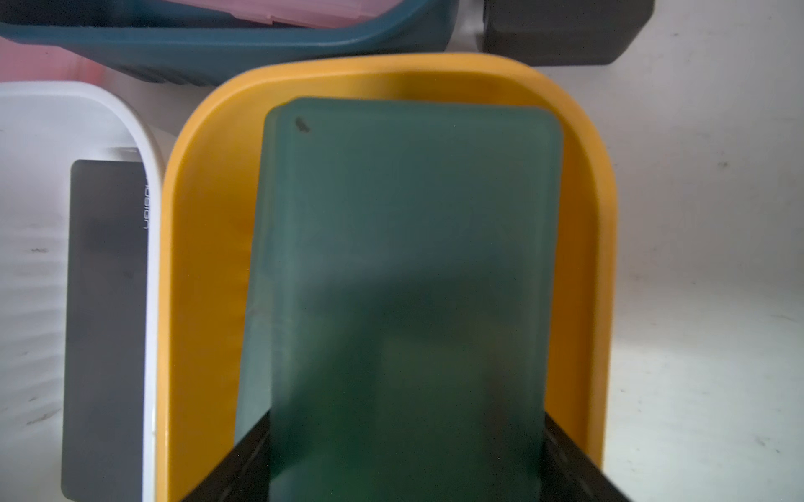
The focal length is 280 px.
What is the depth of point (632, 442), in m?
0.145
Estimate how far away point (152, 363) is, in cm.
11.3
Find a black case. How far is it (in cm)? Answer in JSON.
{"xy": [537, 32], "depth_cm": 12.6}
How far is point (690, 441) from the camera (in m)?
0.140
